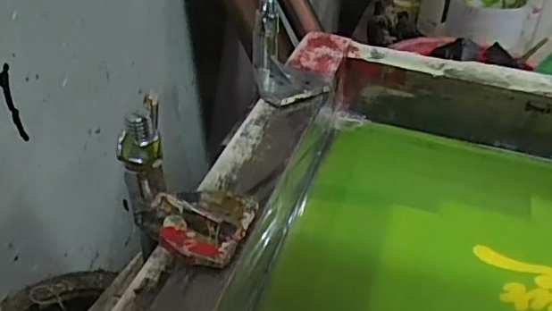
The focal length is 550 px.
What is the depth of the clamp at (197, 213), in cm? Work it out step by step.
Edge pixels: (119, 133), (235, 253)
Physical size ≈ 5.8 cm
Apparent size = √((235 - 119)² + (253 - 133)²) = 167 px
Distance from the camera = focal length × physical size / apparent size = 550 × 5.8 / 167 = 19.1 cm
